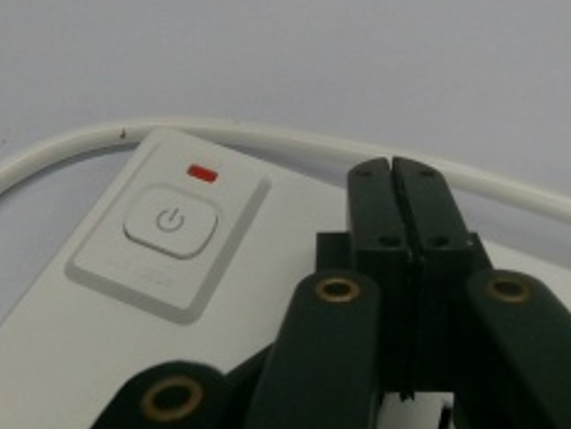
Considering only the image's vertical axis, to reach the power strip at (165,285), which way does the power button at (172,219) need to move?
down

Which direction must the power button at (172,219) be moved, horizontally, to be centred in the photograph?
right

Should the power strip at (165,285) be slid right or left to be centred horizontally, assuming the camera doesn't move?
right

